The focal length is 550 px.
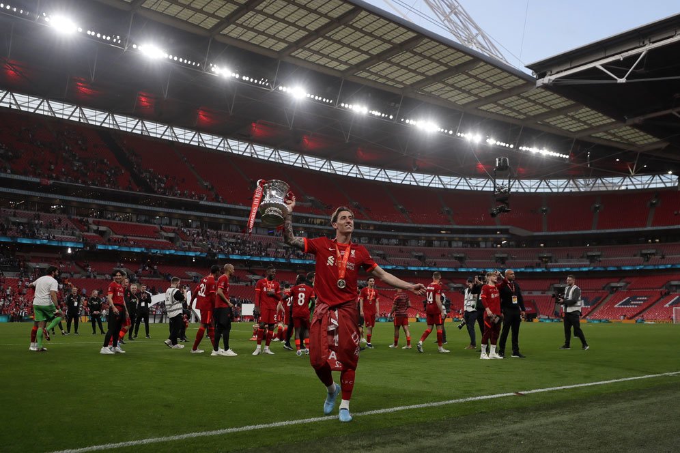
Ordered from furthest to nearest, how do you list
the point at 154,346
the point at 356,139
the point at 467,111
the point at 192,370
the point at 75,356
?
the point at 356,139
the point at 467,111
the point at 154,346
the point at 75,356
the point at 192,370

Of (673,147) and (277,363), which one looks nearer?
(277,363)

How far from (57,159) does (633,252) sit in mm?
62672

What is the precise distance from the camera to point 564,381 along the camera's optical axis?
868 cm

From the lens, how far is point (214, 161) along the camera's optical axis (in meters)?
61.5

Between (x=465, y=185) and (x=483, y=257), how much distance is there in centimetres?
1108

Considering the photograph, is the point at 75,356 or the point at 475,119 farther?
the point at 475,119

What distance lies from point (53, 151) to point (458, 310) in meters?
41.0

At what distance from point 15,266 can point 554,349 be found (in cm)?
4229

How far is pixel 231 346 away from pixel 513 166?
52.1 meters

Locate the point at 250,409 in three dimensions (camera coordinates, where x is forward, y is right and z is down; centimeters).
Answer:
(625, -102, 209)

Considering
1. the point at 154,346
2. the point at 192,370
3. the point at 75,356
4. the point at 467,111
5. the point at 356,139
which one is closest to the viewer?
the point at 192,370

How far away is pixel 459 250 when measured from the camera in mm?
69625

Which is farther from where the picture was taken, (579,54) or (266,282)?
(579,54)

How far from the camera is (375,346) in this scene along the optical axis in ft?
55.5

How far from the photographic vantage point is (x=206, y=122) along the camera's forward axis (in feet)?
181

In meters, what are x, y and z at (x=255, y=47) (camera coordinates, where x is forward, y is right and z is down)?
(34.62, -5.33, -11.34)

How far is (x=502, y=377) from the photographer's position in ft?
30.3

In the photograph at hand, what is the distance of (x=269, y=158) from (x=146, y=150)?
14135mm

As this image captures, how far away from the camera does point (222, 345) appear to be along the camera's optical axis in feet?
54.3

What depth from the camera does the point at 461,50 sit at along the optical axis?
3372 centimetres

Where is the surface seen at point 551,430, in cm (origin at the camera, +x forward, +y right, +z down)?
(504, 195, 188)

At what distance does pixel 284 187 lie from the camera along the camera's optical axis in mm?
6070
